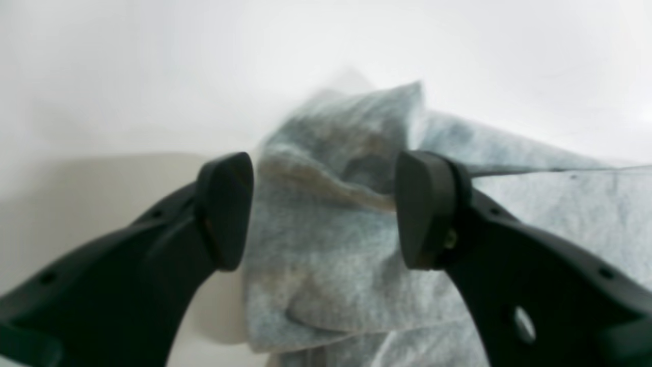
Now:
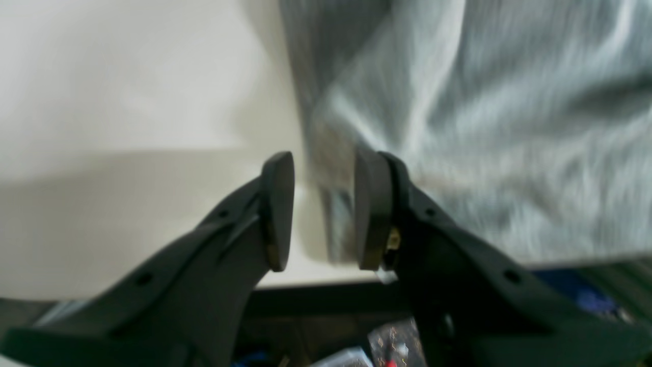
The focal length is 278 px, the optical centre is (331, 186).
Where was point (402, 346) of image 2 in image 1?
out of view
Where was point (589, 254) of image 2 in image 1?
out of view
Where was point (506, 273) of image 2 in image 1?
on the gripper
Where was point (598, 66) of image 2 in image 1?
hidden
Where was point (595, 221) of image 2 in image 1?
out of view
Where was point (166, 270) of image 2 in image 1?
on the gripper
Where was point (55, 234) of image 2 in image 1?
out of view
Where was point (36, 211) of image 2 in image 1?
out of view
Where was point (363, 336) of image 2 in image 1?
out of view
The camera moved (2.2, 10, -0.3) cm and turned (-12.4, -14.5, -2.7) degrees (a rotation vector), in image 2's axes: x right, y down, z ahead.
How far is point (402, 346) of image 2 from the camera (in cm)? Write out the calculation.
Match in image 1: out of view, so can't triangulate
Estimated depth: about 52.8 cm
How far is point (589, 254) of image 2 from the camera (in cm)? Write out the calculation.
Match in image 1: out of view, so can't triangulate
Estimated depth: about 17.8 cm
